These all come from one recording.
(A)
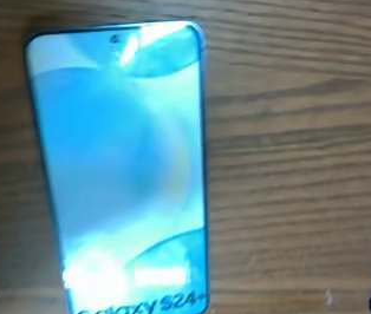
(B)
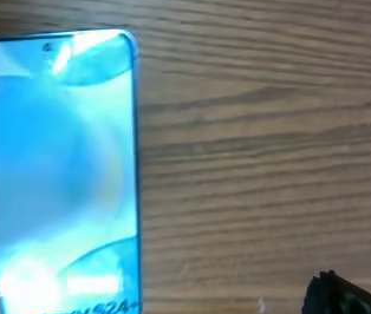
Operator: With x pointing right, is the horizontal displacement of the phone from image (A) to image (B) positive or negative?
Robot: Negative.
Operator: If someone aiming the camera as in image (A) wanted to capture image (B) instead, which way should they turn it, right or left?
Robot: Right.
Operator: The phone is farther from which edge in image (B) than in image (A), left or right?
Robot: Right.
